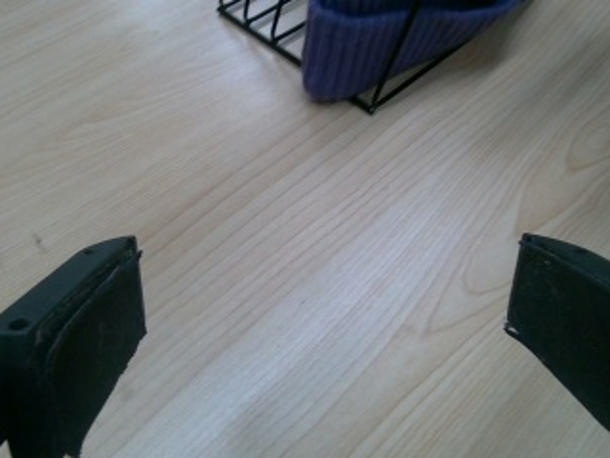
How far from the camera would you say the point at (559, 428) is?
Its depth is about 166 millimeters.

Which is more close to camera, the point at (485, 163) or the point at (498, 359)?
I'd say the point at (498, 359).

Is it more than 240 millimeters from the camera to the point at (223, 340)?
No

